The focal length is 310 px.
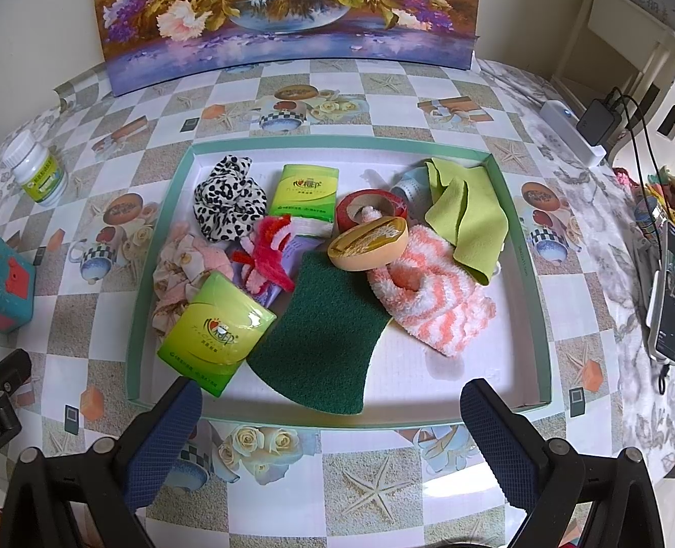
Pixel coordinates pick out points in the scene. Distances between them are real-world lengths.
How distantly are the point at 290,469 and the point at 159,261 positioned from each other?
0.179m

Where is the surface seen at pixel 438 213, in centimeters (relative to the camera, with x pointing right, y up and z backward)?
(6.8, 4.1, -19.9)

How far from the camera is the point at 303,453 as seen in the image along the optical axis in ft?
0.584

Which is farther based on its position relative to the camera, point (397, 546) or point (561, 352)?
point (561, 352)

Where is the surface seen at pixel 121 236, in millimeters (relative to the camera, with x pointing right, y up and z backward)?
(-205, 38, -245)

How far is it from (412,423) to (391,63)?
44.9 cm

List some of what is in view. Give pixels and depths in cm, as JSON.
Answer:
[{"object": "scrunchie", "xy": [229, 207], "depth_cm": 21.4}, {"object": "sock", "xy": [435, 306], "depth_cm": 15.1}, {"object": "sponge", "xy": [323, 331], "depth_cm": 18.2}, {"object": "cloth", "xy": [468, 212], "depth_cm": 19.1}, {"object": "tray", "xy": [534, 286], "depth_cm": 20.4}]

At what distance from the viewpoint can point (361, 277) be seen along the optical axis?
19.7 cm

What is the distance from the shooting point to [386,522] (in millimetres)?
156

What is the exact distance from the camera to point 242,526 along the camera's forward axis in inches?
5.91

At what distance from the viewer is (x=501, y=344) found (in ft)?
0.687

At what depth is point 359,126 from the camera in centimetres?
30.8

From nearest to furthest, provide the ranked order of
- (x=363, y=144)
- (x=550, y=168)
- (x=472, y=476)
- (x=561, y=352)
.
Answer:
(x=472, y=476), (x=561, y=352), (x=363, y=144), (x=550, y=168)

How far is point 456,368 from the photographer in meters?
0.202

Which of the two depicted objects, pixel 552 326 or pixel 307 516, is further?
pixel 552 326

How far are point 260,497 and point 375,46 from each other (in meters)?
0.535

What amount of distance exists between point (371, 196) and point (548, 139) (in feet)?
1.008

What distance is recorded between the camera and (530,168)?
29.8cm
